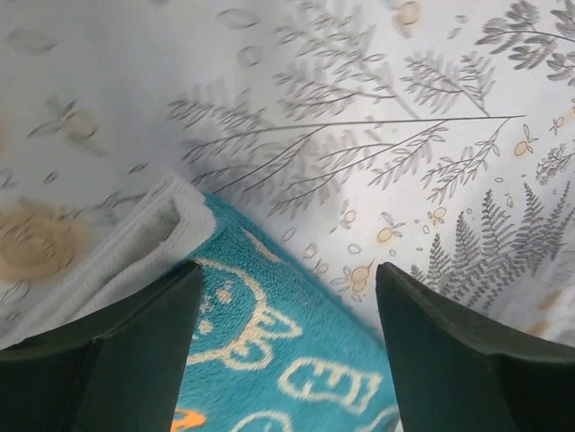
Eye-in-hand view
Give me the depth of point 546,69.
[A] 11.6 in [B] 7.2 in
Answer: [B]
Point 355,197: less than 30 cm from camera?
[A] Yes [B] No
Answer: [A]
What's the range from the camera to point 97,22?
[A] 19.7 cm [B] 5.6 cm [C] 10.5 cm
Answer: [C]
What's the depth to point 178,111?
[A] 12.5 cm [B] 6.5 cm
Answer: [A]
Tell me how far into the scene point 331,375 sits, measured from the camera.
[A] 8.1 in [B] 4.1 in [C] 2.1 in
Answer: [A]
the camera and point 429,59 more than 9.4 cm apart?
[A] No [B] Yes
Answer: [B]
